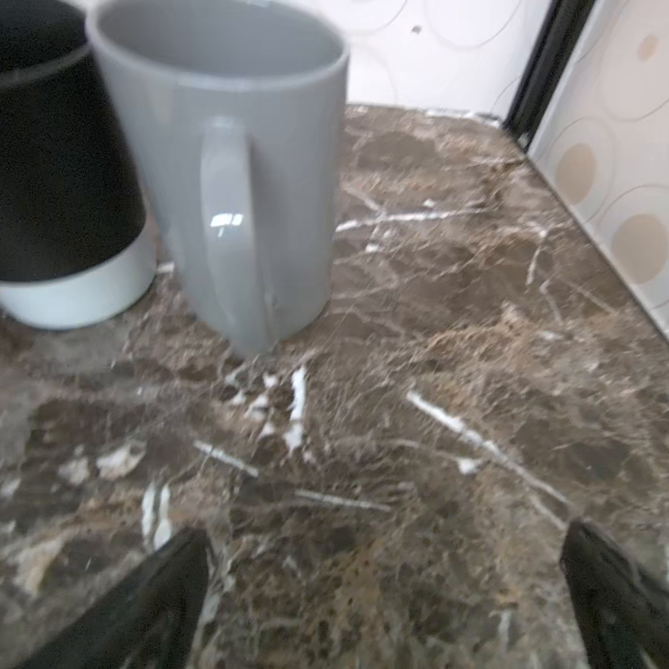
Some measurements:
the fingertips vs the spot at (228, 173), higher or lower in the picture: lower
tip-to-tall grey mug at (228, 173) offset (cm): left by 4.2, up by 7.7 and forward by 4.9
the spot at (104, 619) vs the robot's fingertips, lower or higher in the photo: lower
